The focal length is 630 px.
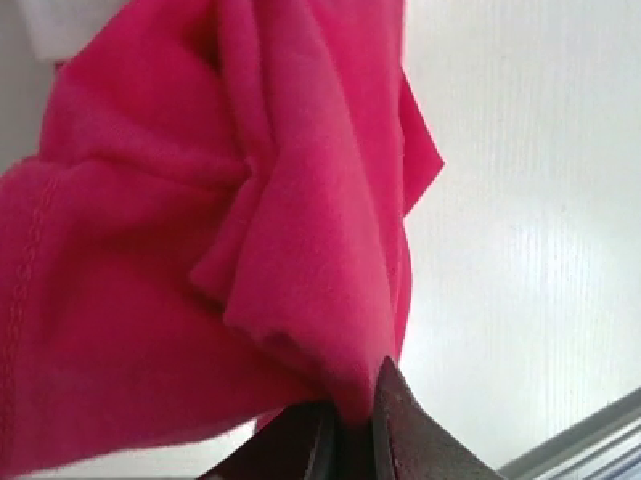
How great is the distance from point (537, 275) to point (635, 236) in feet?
0.278

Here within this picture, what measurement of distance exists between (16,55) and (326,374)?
179mm

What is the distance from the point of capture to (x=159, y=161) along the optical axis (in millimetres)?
138

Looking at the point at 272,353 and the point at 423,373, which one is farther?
the point at 423,373

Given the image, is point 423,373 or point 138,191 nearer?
point 138,191

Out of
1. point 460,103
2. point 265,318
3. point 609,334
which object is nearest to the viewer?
point 265,318

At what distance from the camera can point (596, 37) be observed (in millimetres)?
325

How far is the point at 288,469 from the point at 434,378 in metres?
0.318

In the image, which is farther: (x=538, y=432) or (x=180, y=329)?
(x=538, y=432)

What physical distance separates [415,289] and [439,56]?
12.4cm

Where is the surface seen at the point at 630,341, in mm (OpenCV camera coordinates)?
(238, 78, 463)

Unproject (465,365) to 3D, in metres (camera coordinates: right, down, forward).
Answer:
(0.091, 0.082, 0.391)

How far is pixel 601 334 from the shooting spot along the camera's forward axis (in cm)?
44.3

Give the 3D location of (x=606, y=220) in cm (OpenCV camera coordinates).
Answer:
(18.0, -1.2, 39.0)

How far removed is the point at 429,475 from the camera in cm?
7.5

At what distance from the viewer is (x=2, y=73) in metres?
0.226

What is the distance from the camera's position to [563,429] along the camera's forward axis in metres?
0.475

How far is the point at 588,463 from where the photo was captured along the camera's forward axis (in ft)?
1.676

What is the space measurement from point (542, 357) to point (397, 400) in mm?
349

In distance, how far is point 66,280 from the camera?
0.137 metres

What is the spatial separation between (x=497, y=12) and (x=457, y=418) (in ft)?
0.836

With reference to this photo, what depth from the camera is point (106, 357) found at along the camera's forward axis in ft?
0.433

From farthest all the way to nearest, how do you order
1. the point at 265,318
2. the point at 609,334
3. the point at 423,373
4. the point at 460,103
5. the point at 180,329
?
1. the point at 609,334
2. the point at 423,373
3. the point at 460,103
4. the point at 180,329
5. the point at 265,318
